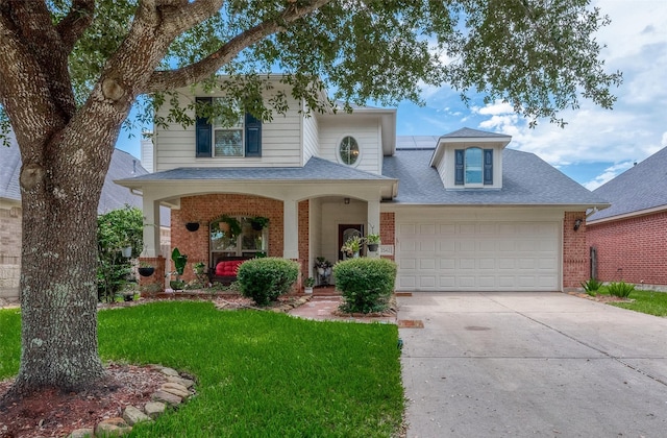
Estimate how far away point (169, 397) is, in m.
3.50
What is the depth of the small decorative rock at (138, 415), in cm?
314.3
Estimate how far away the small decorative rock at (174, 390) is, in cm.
372.1
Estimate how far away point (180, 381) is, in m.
3.99
